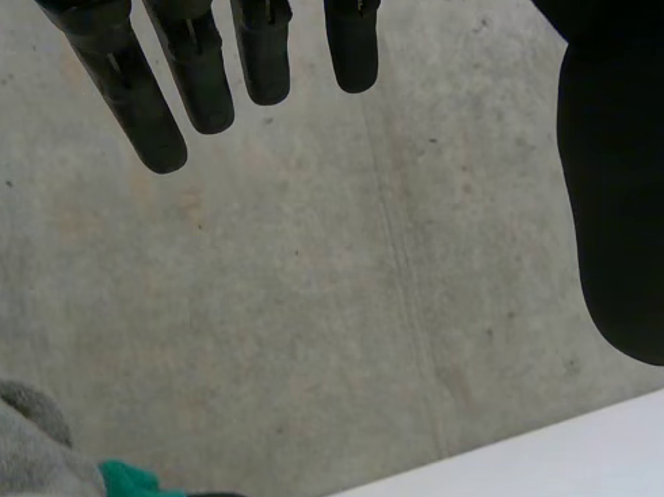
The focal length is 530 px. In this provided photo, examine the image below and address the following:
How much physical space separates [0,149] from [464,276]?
1.937ft

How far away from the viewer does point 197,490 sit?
25.82 inches

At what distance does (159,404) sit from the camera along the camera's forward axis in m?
0.655

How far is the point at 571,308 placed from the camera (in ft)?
2.432

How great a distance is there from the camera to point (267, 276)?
2.233ft

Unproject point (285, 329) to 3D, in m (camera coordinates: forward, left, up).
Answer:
(0.681, 0.059, -0.104)

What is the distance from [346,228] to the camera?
27.50 inches

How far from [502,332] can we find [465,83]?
349 millimetres

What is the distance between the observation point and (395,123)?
2.344ft

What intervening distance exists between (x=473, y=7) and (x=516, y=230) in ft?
1.036

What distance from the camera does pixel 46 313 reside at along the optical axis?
2.106 feet

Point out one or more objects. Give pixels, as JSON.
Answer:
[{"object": "grey cloth", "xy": [10, 485]}]

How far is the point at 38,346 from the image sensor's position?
0.639m

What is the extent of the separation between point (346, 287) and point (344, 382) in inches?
4.89

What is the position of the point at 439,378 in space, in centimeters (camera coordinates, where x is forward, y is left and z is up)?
(70.8, -14.6, -17.7)
